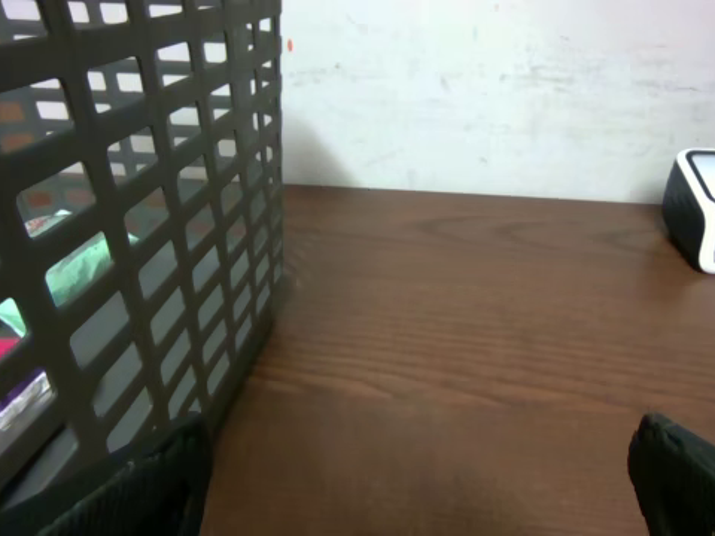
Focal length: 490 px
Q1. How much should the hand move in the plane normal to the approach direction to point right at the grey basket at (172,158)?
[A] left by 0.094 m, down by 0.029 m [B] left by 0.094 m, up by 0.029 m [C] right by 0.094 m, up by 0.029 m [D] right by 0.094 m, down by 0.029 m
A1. [B] left by 0.094 m, up by 0.029 m

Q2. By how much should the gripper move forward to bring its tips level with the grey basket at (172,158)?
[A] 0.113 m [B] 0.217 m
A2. [A] 0.113 m

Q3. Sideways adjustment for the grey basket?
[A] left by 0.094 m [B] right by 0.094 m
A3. [A] left by 0.094 m

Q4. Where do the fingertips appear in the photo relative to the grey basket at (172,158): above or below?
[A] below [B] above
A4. [A] below

